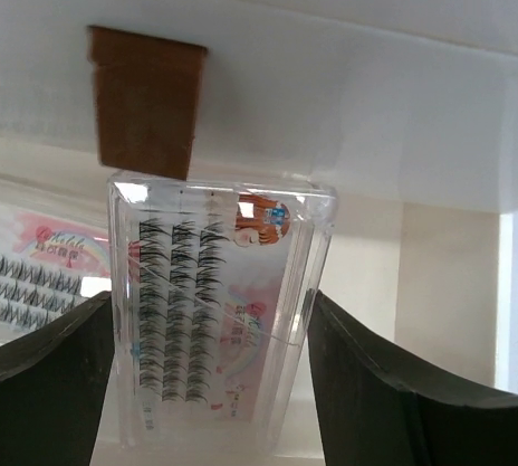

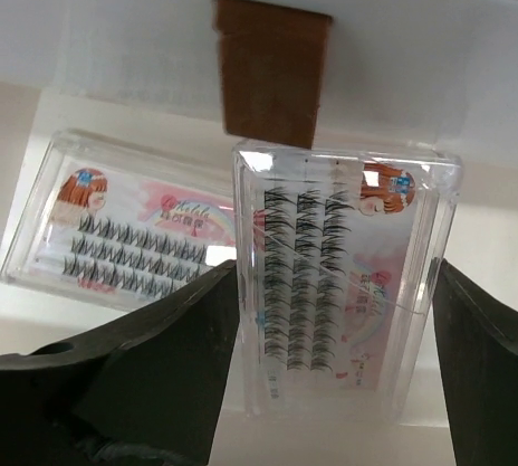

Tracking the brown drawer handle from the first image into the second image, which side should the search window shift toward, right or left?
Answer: Right
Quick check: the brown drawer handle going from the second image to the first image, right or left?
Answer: Left
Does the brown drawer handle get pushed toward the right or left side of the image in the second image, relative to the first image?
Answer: Right
